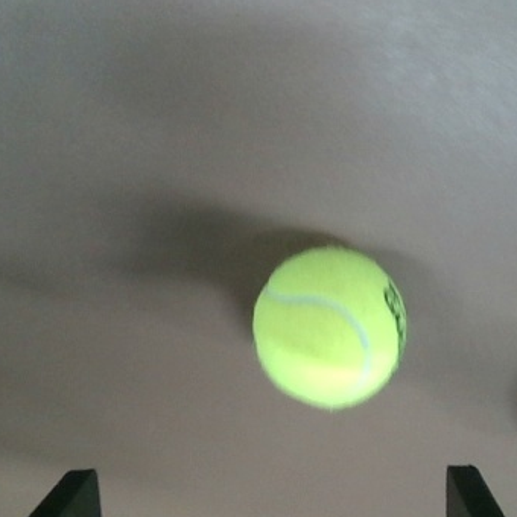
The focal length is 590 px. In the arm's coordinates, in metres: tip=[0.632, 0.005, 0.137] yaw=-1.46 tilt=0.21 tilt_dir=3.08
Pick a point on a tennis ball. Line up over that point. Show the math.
Tennis ball: pixel (330, 315)
Where the gripper would land: (290, 349)
Gap right in the image: about 0.017 m
Gap up in the image: about 0.014 m
Image right, in the arm's axes = (cos(yaw), sin(yaw)) = (cos(-1.46), sin(-1.46)) = (0.111, -0.994)
Image up, in the arm's axes = (-sin(yaw), cos(yaw)) = (0.994, 0.111)
Move = gap right * image right + gap up * image up = 0.017 * (0.111, -0.994) + 0.014 * (0.994, 0.111) = (0.016, -0.015) m
Goal = tip + move = (0.632, 0.005) + (0.016, -0.015) = (0.648, -0.010) m
Distance to move = sqrt(0.016^2 + (-0.015)^2) = 0.022 m
Lined up before the move (within 0.02 m)? 0.022 >= 0.02, so no
